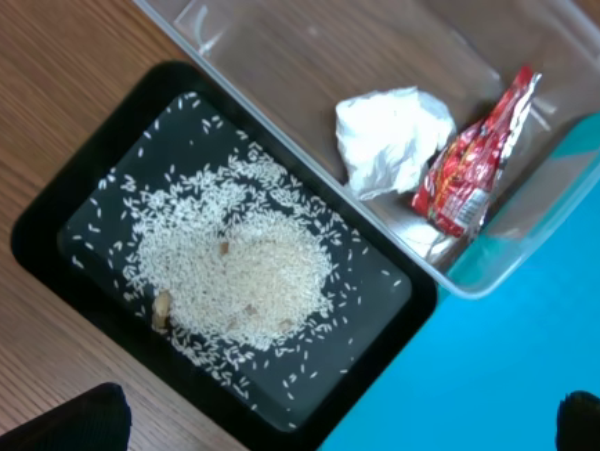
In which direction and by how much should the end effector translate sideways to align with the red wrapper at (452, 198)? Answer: Right: 82 millimeters.
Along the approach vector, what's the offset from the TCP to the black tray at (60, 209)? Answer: 245 millimeters.
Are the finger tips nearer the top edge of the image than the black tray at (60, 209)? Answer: No.
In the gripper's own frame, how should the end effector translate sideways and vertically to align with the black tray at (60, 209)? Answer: Left: 216 millimeters; down: 48 millimeters.
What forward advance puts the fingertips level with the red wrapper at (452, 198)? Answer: 259 millimeters.
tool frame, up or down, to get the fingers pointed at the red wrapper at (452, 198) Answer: Down.
